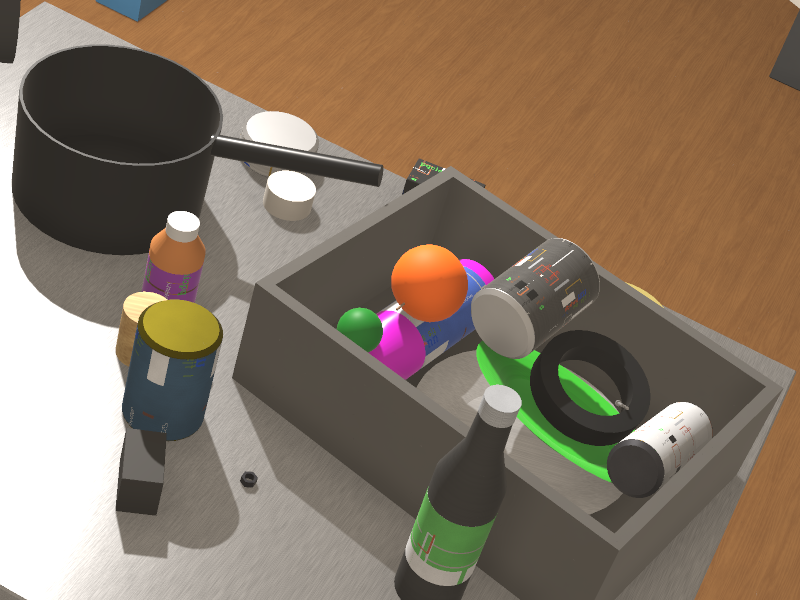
point-to-point distance the point at (x=624, y=43)–the can located at (x=535, y=298): 2.49 m.
camera-to-can located at (x=535, y=298) distance: 1.53 m.
the point at (x=162, y=285) camera depth: 1.58 m.
the bottle located at (x=460, y=505) distance from lens: 1.34 m.
the block located at (x=141, y=472) z-depth: 1.41 m.
camera-nearest of the point at (x=773, y=89) and the ball located at (x=361, y=328): The ball located at (x=361, y=328).
